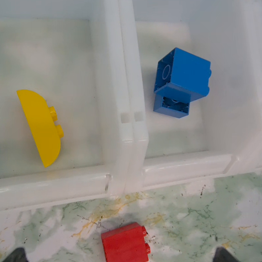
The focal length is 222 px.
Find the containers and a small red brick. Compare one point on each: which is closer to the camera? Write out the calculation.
Containers: pixel (117, 51), depth ~ 16.0 cm
Small red brick: pixel (125, 248), depth ~ 20.8 cm
Compare the depths: 16.0 < 20.8
Closer to the camera: containers
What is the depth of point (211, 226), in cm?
24.7
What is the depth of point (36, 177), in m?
0.18
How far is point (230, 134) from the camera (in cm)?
21.6
